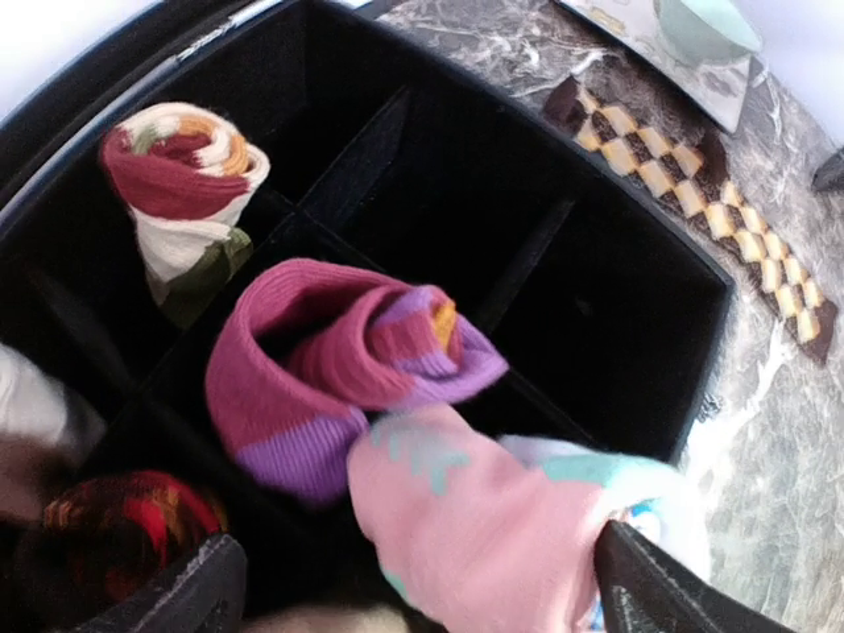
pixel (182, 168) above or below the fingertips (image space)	above
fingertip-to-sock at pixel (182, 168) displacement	left by 2.5 inches, up by 3.2 inches, forward by 1.9 inches
